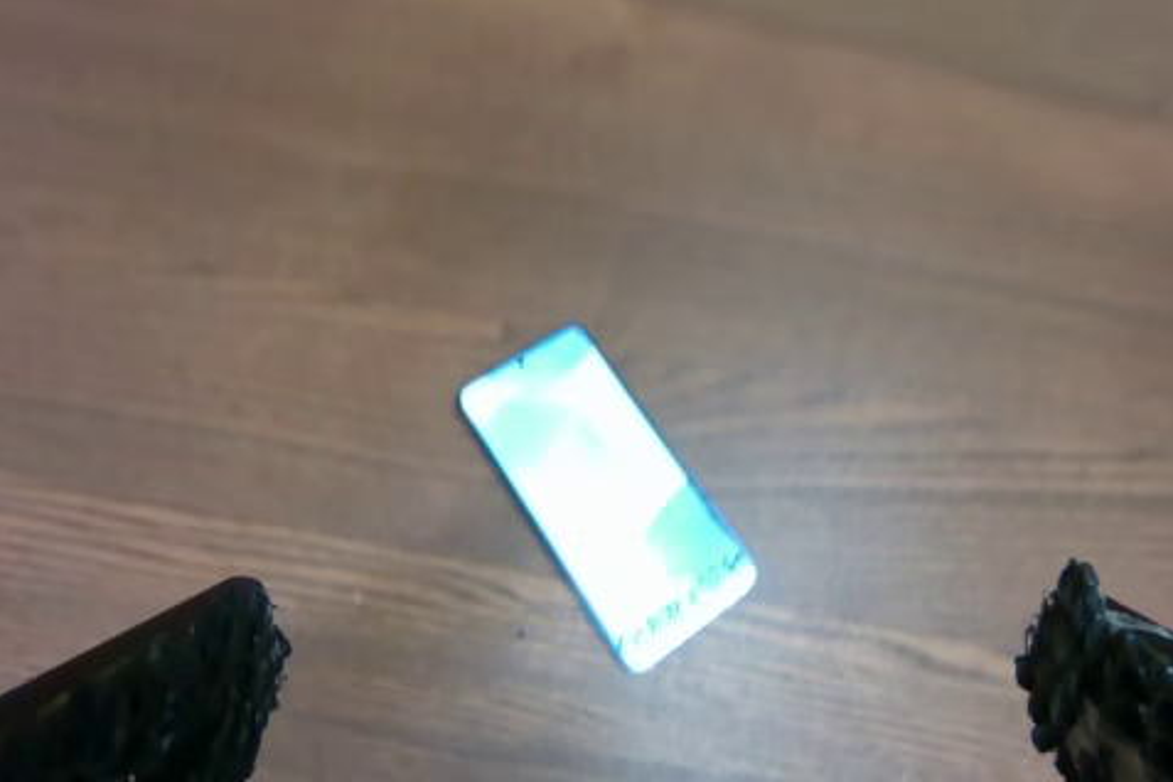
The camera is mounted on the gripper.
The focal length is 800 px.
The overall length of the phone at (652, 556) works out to 15.8 centimeters.
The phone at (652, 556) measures 7.2 centimeters across.
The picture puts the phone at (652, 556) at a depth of 37.7 centimeters.
